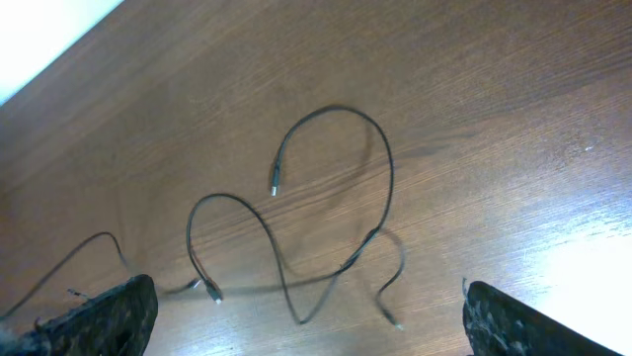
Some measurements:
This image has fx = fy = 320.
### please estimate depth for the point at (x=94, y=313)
Close to 7.0 centimeters.

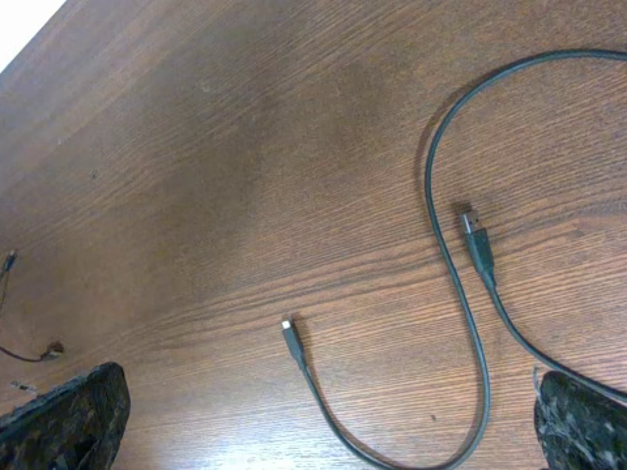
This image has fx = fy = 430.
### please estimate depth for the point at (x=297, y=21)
Close to 33.7 centimeters.

